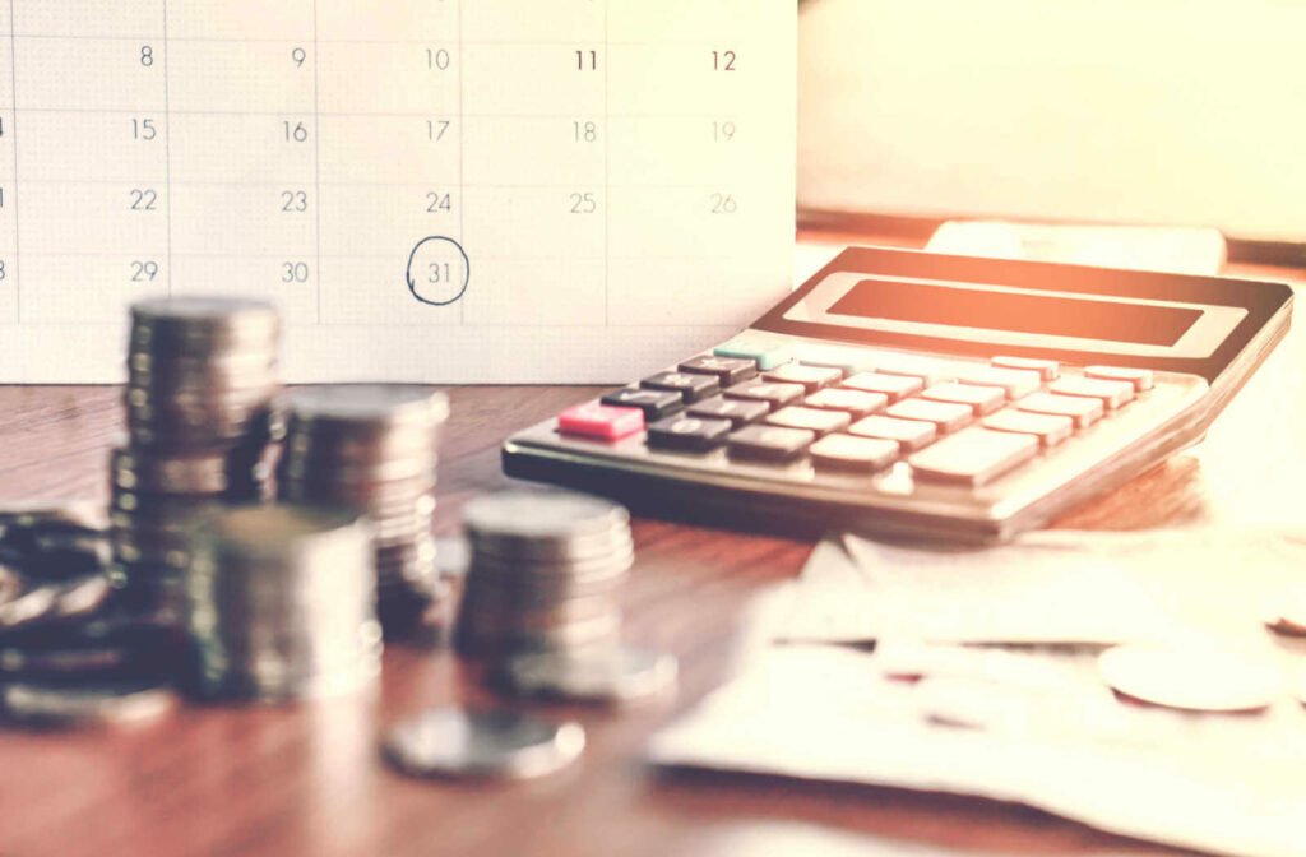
Which object is bigger overall: the silver coin located at <482, 745> or the calculator display screen?
The calculator display screen.
Which object is bigger overall: the tall coin stack located at <191, 425> or the calculator?
The calculator.
Measured side to side, is the tall coin stack located at <191, 425> larger than 5 centimeters?
No.
At what distance from the camera does the silver coin located at <482, 745> appear (cm)?
31.6 centimeters.
Let me check the distance from the calculator located at <921, 397> to the silver coin located at <482, 745>. [cm]
15.1 centimeters.
